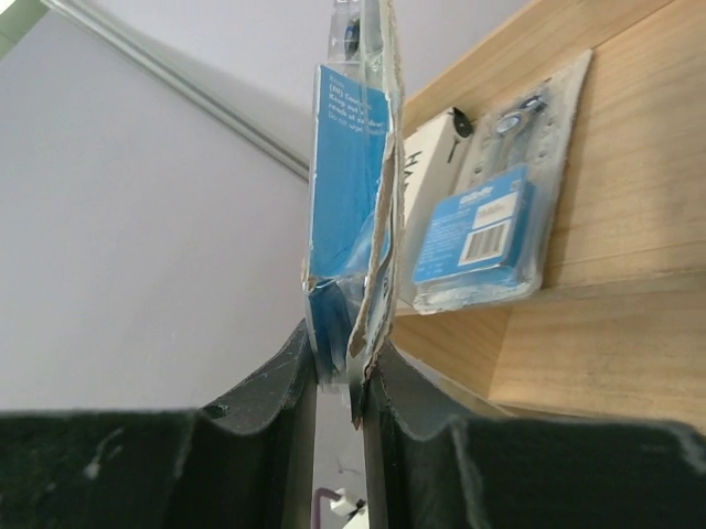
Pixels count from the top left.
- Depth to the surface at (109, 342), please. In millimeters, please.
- About 653 mm.
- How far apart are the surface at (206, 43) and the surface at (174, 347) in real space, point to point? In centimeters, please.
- About 47.2 cm.
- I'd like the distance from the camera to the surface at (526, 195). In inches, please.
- About 9.7 in.
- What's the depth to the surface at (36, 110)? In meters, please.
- About 0.633 m.
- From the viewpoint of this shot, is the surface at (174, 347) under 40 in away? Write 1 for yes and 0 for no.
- 1
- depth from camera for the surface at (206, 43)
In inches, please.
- About 25.0 in.
